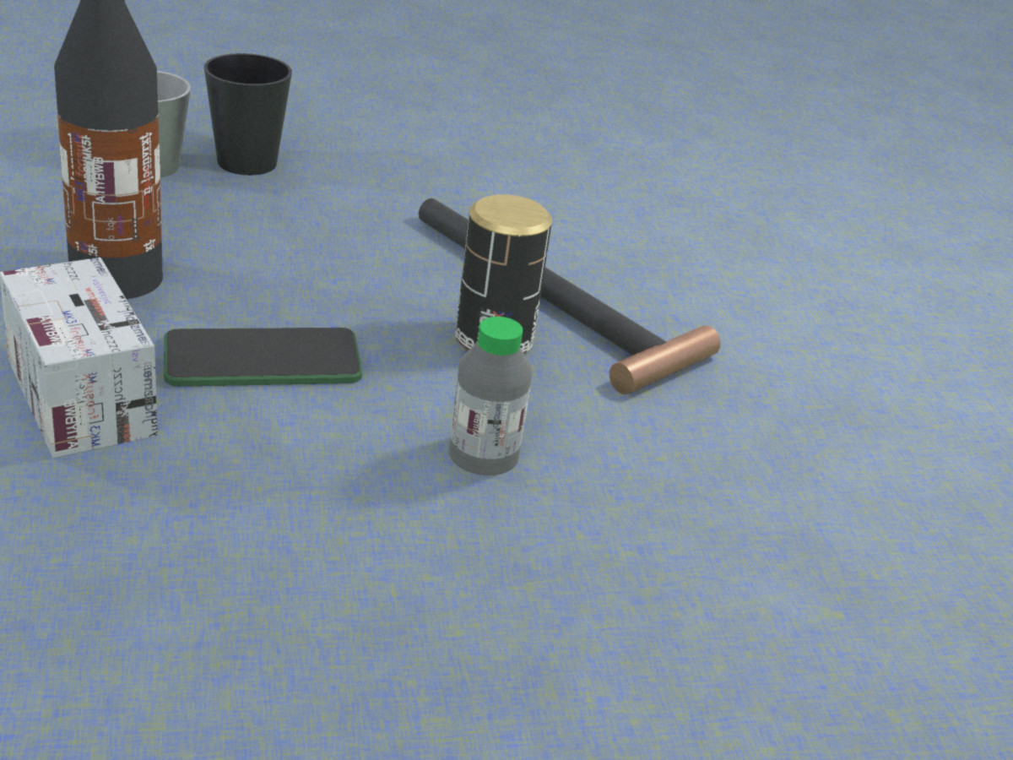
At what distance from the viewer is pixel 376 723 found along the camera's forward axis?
732mm

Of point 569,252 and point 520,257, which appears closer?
point 520,257

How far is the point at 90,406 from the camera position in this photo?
88.4 centimetres

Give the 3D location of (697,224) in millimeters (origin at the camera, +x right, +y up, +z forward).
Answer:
(196, 160, 1326)

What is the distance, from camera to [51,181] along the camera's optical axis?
123.3 cm

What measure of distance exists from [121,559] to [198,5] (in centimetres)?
107.6

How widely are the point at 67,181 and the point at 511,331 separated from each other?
393 millimetres

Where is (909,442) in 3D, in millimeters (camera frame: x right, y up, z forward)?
(323, -50, 1037)

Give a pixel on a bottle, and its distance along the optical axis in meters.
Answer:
[490, 400], 0.898 meters

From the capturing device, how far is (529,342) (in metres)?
1.069

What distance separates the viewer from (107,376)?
877 mm

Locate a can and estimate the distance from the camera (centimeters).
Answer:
[503, 265], 101.1 centimeters

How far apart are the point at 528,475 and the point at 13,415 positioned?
0.372 m

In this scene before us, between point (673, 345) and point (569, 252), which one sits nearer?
point (673, 345)

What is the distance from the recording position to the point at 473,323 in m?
1.048

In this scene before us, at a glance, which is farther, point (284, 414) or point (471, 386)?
point (284, 414)

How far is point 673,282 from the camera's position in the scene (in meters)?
1.215

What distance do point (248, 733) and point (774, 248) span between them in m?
0.787

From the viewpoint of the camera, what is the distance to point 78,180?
3.326ft
